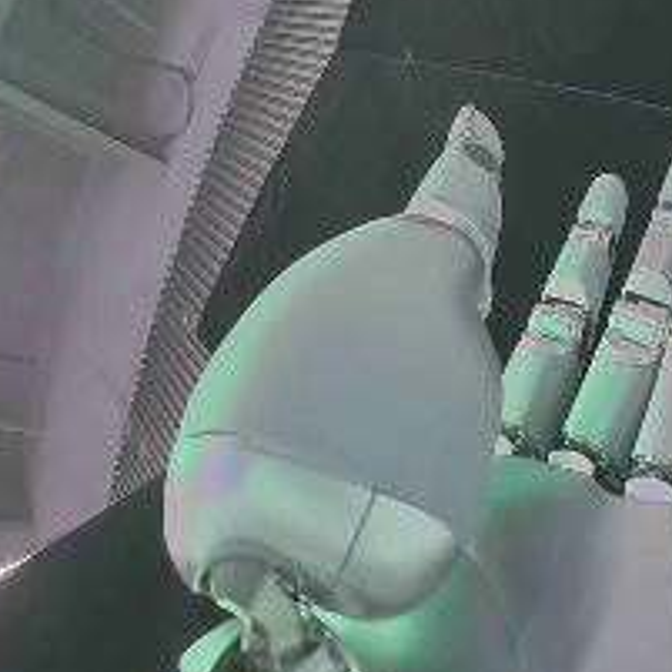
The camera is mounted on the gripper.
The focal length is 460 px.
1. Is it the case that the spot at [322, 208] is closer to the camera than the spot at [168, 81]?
yes
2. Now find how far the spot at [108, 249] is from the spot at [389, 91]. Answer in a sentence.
A straight line from the spot at [389, 91] to the spot at [108, 249] would be 1.25 metres long.
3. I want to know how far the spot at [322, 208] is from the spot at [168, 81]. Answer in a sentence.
The straight-line distance between the spot at [322, 208] and the spot at [168, 81] is 1.18 metres.
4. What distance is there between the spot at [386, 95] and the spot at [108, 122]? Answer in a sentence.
Going straight from the spot at [386, 95] to the spot at [108, 122] covers 1.44 metres.
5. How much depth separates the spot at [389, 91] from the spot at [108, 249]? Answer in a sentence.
Along the optical axis, the spot at [108, 249] is offset behind the spot at [389, 91] by 0.73 metres.
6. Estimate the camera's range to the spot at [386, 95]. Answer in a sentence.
Relative to the camera, the spot at [386, 95] sits at a depth of 0.94 metres.
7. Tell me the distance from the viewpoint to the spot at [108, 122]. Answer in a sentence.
Looking through the camera, the spot at [108, 122] is about 1.80 metres away.
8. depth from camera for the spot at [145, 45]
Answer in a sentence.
The depth of the spot at [145, 45] is 1.72 metres.
